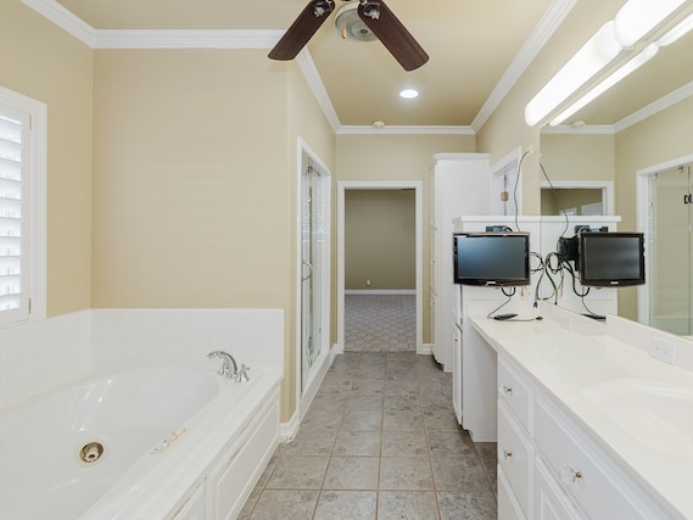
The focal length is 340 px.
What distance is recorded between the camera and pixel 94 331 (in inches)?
90.5

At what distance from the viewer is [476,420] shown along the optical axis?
2262 mm

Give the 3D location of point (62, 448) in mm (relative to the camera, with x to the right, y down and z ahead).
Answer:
(-1418, 944, 1754)

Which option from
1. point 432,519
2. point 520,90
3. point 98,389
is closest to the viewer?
point 432,519

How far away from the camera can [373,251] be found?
8.43 m

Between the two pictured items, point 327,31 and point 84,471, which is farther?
point 327,31

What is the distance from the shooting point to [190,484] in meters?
1.19

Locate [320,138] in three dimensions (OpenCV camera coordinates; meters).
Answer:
(-0.24, -1.15, 3.27)

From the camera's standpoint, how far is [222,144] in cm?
227

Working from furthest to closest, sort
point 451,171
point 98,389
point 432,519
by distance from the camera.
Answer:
point 451,171 → point 98,389 → point 432,519

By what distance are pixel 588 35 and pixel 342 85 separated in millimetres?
1803

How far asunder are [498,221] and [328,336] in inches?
83.7

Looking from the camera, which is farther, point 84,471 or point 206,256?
point 206,256

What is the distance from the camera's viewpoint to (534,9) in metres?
1.96

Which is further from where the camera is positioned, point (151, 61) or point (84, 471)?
point (151, 61)

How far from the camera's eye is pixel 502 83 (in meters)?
2.81

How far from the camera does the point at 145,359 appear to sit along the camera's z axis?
7.63 feet

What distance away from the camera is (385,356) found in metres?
4.01

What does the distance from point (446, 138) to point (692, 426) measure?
3.60 m

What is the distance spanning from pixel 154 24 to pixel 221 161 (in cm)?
90

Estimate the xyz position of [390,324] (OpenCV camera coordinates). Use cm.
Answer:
(71, 105, 557)

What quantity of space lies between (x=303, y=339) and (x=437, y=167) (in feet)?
6.94

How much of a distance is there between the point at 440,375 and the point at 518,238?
1.78 m
